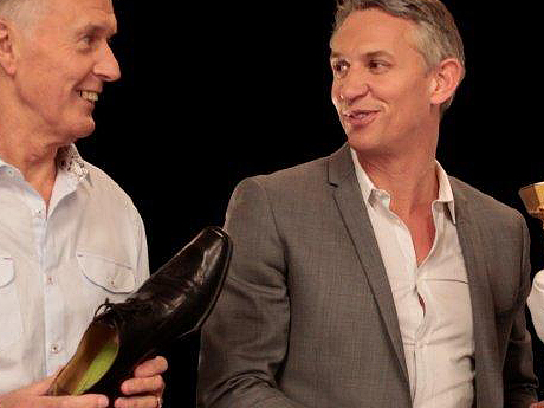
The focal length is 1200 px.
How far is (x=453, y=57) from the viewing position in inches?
115

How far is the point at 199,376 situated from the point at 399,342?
453 mm

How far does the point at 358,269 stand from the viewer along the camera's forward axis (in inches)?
105

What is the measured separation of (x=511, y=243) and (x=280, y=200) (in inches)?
24.2

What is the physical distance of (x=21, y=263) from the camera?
2.34m

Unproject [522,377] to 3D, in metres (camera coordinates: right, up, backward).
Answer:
(0.63, -0.44, -3.02)

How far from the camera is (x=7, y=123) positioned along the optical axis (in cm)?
241

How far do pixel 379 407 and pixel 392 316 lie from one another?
20cm

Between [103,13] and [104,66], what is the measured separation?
0.37ft

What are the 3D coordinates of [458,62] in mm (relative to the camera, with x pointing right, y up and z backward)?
(454, 346, -2930)

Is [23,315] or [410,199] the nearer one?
[23,315]

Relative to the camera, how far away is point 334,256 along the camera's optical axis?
266cm

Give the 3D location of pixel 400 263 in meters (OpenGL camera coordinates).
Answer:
(0.29, -0.14, -2.75)

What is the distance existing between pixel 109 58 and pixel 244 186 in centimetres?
46

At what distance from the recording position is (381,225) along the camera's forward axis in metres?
2.78

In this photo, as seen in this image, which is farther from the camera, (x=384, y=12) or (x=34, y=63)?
(x=384, y=12)

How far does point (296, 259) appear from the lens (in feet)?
8.70

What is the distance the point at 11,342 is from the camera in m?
2.29

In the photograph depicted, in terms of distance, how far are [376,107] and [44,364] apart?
3.20ft

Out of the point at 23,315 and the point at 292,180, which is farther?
the point at 292,180

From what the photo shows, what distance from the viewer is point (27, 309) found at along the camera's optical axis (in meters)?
2.32
